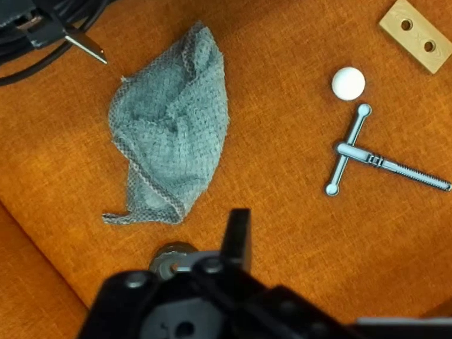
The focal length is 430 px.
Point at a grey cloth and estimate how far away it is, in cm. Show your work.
Pixel: (173, 129)
Edge pixels: (162, 222), (172, 44)
Apparent span = sqrt((172 - 162)^2 + (222 - 44)^2) = 178 px
True span: about 20.5 cm
Distance from the camera = focal length * true span / apparent span = 430 * 20.5 / 178 = 49.5 cm
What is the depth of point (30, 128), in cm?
49.4
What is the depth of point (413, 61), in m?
0.516
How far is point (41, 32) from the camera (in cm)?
25.2
